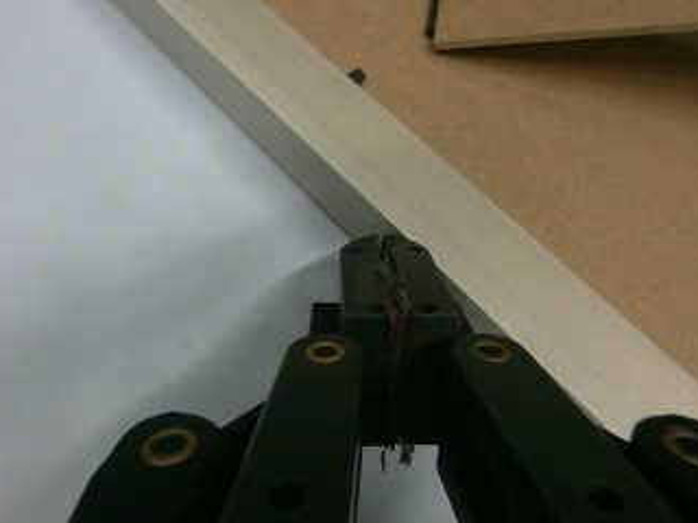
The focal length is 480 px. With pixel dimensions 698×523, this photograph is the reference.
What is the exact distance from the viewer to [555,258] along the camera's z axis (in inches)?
4.97

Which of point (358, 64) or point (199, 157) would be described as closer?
point (199, 157)

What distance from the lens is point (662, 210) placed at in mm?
165

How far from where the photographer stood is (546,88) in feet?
0.617

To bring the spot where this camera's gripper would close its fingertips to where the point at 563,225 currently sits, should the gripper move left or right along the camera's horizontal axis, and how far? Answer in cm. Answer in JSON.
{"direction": "right", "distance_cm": 6.1}

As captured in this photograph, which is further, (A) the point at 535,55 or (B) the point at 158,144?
(A) the point at 535,55

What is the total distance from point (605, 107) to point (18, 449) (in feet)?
0.709

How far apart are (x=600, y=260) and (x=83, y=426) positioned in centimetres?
14.3

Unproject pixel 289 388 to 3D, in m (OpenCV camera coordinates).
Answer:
(-0.008, 0.017, 0.063)

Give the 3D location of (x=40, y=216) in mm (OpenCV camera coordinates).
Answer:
(-78, -11, 117)

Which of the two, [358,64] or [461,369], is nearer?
[461,369]

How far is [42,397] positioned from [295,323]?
0.057 metres

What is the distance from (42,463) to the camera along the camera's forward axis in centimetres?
9.4

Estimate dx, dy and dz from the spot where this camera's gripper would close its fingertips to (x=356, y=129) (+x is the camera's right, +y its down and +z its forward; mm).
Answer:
(-4, -45, 20)

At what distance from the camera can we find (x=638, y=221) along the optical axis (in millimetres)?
159

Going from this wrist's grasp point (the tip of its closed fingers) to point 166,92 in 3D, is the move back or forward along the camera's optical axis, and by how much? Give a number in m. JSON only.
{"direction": "forward", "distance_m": 0.027}

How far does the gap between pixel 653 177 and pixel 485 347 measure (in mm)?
139

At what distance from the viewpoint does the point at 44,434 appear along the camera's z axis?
0.096m

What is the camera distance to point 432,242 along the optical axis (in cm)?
11.4

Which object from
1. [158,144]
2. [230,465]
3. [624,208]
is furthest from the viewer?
[624,208]

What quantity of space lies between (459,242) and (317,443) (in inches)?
2.98

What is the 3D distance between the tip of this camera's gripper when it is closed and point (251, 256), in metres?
0.034

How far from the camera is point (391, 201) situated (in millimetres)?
106

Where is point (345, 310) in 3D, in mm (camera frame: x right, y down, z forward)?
(-1, 8, 77)

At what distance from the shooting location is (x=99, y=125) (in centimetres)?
13.1

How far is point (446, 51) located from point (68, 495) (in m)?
0.190

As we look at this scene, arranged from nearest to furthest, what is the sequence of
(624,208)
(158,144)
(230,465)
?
(230,465)
(158,144)
(624,208)
